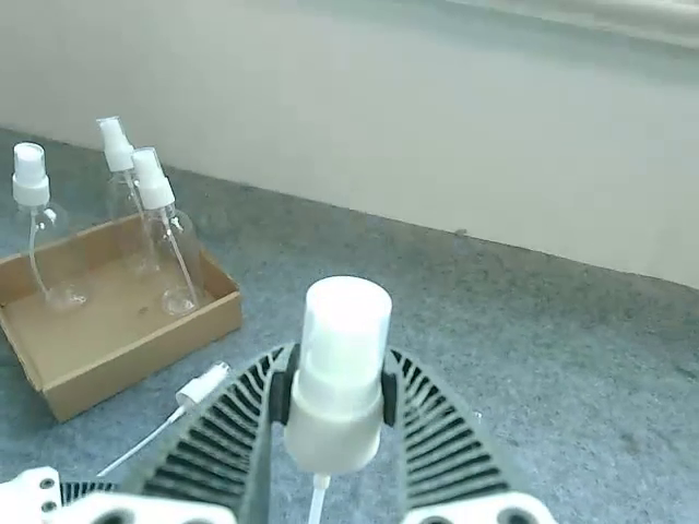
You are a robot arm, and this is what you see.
Ranking the surface at [683, 130] and the surface at [421, 149] by distance from the camera, which comes out farther?
Answer: The surface at [421, 149]
Could you estimate how far the surface at [227, 158] is from the camera in meters? Round it.
Answer: About 0.59 m
Which is the far one, the surface at [61, 182] or the surface at [677, 70]?
Answer: The surface at [61, 182]
Work out how far the surface at [264, 84] is from the camera's viewpoint. [meters] Round it.
Answer: About 0.52 m
